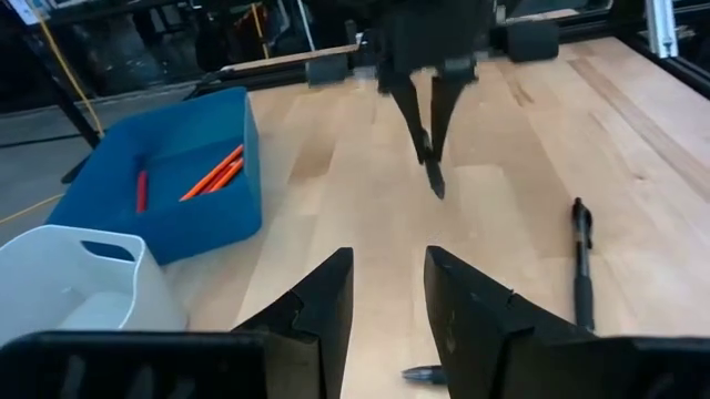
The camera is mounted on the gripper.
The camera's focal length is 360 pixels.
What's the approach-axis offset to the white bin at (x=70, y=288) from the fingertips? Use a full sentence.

The approach depth from the fingertips to the white bin at (x=70, y=288) is about 17.2 centimeters.

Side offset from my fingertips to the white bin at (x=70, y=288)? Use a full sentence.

To line the gripper up with the white bin at (x=70, y=288), it needs to move 26.5 centimeters left.

